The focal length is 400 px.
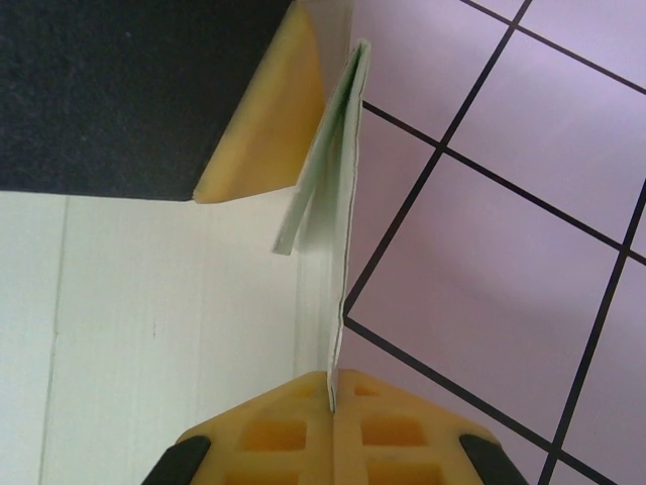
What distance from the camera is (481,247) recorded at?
0.603 feet

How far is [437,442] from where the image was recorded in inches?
2.40

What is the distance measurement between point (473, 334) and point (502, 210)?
0.205 ft

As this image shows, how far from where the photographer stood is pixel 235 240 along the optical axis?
0.488 feet

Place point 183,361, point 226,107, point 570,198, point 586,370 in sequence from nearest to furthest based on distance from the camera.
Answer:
point 226,107
point 183,361
point 586,370
point 570,198

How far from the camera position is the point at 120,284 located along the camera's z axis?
0.15 meters

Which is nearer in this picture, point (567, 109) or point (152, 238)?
point (152, 238)

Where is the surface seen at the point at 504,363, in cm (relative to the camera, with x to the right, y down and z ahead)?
(7.7, 4.9, 16.7)

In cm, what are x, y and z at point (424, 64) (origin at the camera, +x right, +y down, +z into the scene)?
(5.6, -10.0, 21.6)

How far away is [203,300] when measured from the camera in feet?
0.47

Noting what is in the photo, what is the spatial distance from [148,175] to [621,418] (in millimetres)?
200

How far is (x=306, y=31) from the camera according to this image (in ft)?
0.20

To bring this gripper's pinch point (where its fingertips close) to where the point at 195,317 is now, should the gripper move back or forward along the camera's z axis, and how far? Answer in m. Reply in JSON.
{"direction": "forward", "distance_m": 0.050}

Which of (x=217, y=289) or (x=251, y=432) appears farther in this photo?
(x=217, y=289)

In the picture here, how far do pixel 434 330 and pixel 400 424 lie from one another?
0.343 ft

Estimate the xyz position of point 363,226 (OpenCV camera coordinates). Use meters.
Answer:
(0.019, -0.009, 0.183)

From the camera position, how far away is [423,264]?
0.587ft

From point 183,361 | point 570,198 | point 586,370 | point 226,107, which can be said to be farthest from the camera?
point 570,198

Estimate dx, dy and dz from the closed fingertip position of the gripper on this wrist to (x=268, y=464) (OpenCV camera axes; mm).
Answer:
(-10, -3, -35)

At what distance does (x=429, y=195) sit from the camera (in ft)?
0.62

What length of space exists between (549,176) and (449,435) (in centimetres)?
17.9

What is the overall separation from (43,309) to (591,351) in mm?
223

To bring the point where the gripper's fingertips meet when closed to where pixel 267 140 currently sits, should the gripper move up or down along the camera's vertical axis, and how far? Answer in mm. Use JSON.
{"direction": "up", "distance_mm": 53}

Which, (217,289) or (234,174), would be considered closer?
(234,174)

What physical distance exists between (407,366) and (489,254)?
0.213 ft

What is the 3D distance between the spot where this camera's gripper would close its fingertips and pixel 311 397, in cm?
1.8

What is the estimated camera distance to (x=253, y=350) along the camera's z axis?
139 millimetres
